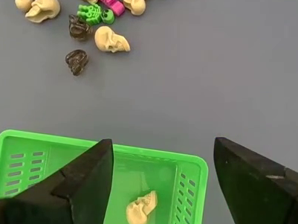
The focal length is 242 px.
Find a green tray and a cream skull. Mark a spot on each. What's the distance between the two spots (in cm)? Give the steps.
Green tray: pixel (30, 164), depth ≈ 20.7 cm
Cream skull: pixel (141, 209), depth ≈ 19.9 cm
Offset in the image plane ≈ 10.2 cm
Depth offset = 20.7 - 19.9 = 0.8 cm
Distance = √(offset in the image plane² + depth offset²) = √(10.2² + 0.8²) = 10.2 cm
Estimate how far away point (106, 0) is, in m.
0.222
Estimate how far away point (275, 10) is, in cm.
22.0
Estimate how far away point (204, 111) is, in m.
0.219
